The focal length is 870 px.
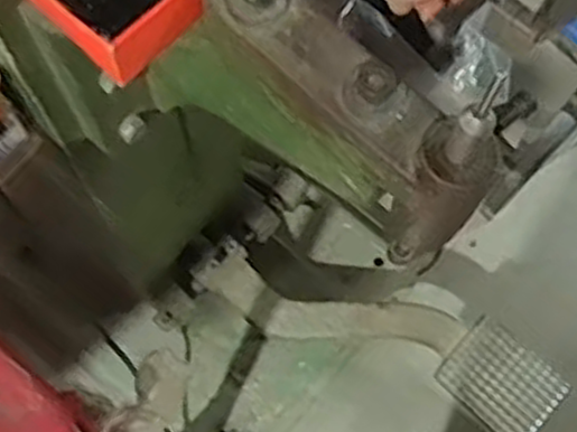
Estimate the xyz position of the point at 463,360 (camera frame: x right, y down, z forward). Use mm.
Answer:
(241, 201, 1202)

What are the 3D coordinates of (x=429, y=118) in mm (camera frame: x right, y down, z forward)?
(71, -49, 438)

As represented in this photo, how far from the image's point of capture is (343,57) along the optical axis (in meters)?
0.44

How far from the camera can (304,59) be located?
1.462 ft

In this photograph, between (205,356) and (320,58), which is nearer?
(320,58)

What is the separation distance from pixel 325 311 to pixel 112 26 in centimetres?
74.6

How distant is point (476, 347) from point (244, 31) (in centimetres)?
85.3

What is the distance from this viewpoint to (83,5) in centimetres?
49.1

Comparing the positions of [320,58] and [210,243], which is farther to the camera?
[210,243]

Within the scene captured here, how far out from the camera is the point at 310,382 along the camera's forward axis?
4.148 feet

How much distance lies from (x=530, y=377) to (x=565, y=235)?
0.31 metres

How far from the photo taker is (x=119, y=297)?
1288 millimetres

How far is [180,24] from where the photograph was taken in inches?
18.11

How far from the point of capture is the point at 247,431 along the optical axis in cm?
122.9

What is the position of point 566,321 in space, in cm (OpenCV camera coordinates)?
(43.2, 16.5, 136.1)

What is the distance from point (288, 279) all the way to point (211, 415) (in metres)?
0.23

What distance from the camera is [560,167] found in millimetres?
1469

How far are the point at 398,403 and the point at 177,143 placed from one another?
589mm

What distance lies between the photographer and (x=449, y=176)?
411mm

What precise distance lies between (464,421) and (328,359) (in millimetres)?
229
